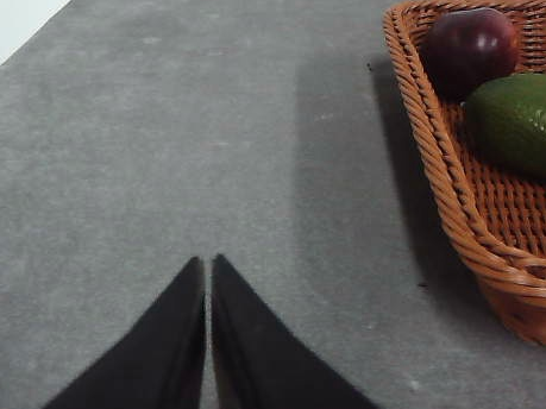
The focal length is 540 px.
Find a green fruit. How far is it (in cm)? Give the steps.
Pixel: (521, 117)
Edges: (522, 74), (522, 171)
Size in the image = 171 - 74 = 97 px
Physical size ≈ 5.5 cm
Depth = focal length · physical size / size in the image = 540 · 5.5 / 97 = 30.6 cm
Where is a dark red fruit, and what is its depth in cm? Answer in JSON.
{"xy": [468, 51], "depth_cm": 35.4}
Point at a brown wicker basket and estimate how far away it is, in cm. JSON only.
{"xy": [513, 227], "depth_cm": 27.4}
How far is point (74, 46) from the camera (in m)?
0.547
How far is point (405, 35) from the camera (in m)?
0.369
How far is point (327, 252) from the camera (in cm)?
28.2
